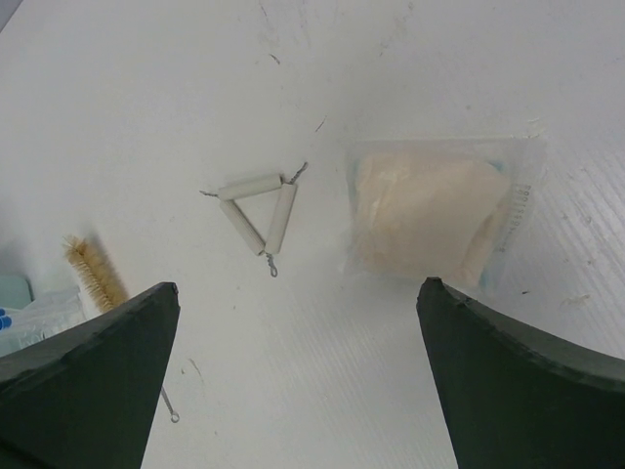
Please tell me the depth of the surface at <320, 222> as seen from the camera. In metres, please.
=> 0.308 m
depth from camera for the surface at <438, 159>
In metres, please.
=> 0.263 m
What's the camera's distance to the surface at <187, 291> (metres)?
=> 0.368 m
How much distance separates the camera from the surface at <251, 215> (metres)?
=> 0.335 m
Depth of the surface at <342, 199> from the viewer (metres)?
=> 0.300 m
